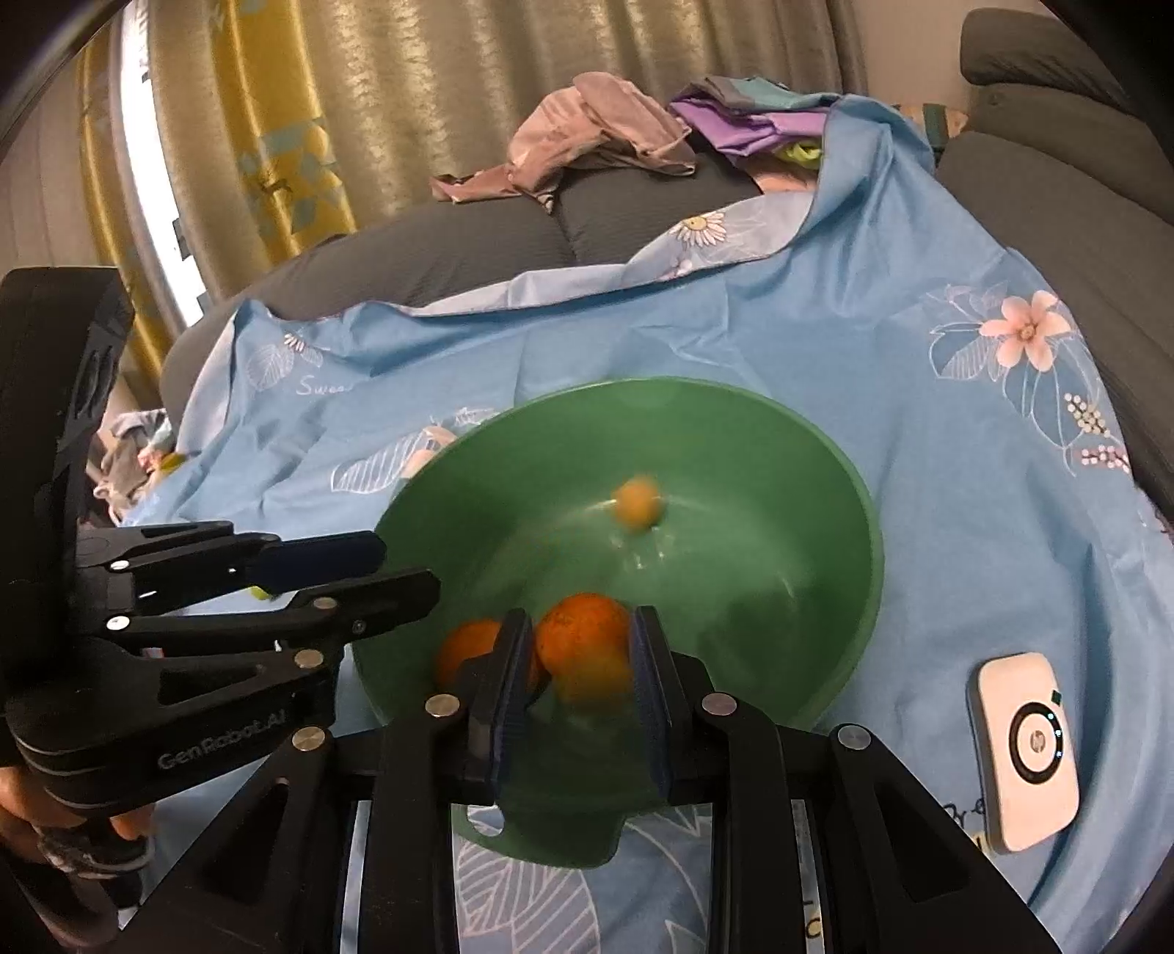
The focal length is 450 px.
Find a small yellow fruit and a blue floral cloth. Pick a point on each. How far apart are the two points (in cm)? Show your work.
Small yellow fruit: at (637, 501), depth: about 24.7 cm
Blue floral cloth: at (866, 306), depth: about 41.9 cm
Offset in the image plane: about 37.9 cm
Depth offset = 41.9 - 24.7 = 17.2 cm
Straight-line distance = sqrt(offset in the image plane^2 + depth offset^2) = sqrt(37.9^2 + 17.2^2) = 41.6 cm
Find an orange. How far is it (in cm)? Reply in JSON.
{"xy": [475, 637], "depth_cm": 18.1}
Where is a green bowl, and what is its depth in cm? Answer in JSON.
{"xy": [760, 571], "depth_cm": 21.2}
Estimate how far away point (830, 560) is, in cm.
17.3
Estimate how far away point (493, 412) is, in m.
0.373
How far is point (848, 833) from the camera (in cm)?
4.4
